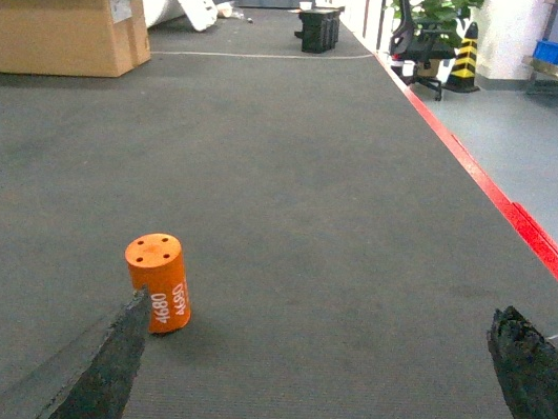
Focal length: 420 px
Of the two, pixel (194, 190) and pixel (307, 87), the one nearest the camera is pixel (194, 190).
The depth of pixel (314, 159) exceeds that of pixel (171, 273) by 38 cm.
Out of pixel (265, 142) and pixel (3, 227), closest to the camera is pixel (3, 227).
